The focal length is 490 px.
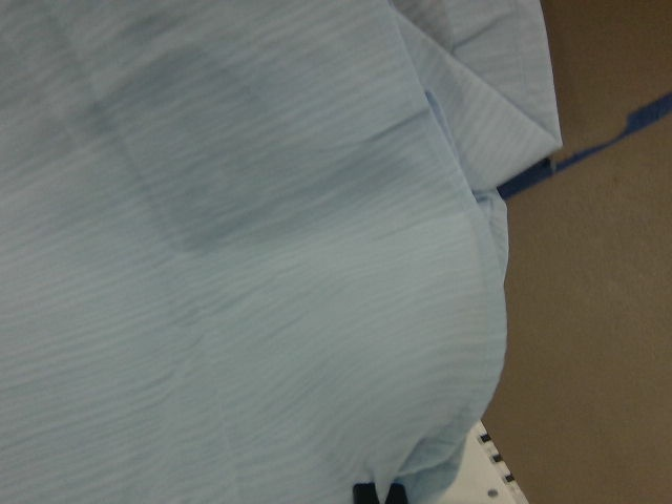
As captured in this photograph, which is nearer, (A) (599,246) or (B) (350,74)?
(B) (350,74)

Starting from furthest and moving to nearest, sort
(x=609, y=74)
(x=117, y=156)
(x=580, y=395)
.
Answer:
1. (x=580, y=395)
2. (x=117, y=156)
3. (x=609, y=74)

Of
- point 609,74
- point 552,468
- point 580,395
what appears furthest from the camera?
point 552,468

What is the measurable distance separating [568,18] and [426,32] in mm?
67

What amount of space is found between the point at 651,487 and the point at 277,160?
1.081 feet

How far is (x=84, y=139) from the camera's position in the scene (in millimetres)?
256

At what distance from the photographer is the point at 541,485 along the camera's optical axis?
0.332 metres

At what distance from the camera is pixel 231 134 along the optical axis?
250 mm

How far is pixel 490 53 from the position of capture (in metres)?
0.236

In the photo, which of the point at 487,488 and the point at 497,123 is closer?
the point at 497,123

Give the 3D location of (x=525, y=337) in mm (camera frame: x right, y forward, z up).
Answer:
(113, 291, -52)

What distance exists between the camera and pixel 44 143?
258 millimetres

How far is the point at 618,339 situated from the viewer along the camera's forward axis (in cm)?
28.8

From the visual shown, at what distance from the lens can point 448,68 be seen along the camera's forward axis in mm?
238

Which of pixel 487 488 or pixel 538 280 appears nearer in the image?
pixel 538 280

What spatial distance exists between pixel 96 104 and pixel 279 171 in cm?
10.0

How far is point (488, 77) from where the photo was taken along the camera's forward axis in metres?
0.239

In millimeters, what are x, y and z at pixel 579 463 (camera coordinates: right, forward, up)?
(161, 323, -142)

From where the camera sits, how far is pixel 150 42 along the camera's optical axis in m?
0.238

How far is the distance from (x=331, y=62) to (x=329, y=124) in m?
0.030

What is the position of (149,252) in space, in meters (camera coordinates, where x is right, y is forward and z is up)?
(-0.104, 0.270, -0.001)

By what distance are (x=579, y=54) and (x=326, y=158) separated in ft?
0.434

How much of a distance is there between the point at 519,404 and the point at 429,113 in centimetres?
19.2
